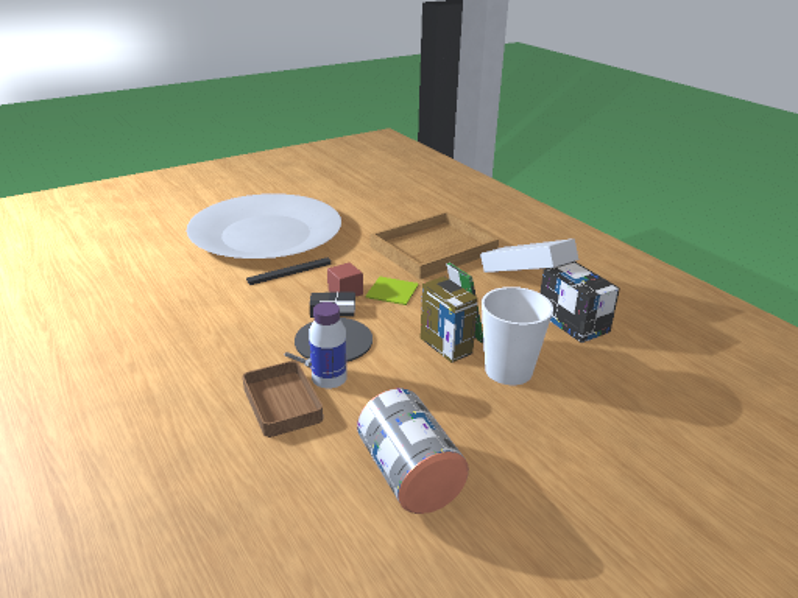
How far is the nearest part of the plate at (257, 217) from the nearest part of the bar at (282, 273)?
1.8 cm.

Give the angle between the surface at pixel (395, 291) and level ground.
0 deg.

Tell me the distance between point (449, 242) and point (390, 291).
19.1 cm.

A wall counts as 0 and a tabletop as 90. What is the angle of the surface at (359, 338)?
90 deg.

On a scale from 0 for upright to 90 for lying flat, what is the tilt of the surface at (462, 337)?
0 deg.

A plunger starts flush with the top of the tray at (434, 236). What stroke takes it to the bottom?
1.9 cm.

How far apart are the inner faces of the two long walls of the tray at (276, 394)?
6.5 cm.

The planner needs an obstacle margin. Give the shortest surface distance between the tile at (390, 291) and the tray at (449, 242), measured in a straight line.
1.5 cm.

